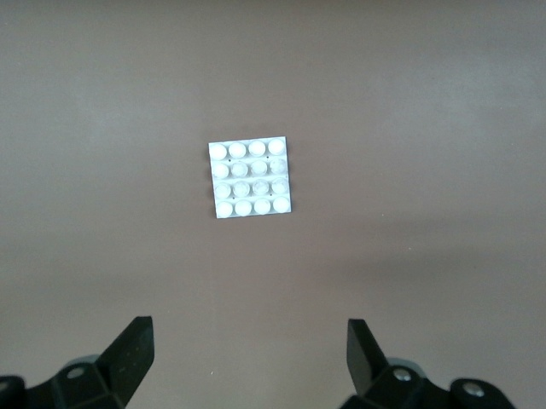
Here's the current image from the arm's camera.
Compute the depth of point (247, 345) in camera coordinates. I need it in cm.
Point (247, 345) appears at a camera distance of 60.4 centimeters.
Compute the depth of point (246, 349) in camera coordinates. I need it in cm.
In camera coordinates, point (246, 349) has a depth of 60.6 centimeters.
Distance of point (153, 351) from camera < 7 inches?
no
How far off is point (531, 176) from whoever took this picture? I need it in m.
Point (531, 176) sits 0.569 meters from the camera.
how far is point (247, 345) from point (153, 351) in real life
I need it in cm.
The distance from point (153, 351) to point (247, 345) is 37.8 centimeters.
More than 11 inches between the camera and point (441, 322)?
yes
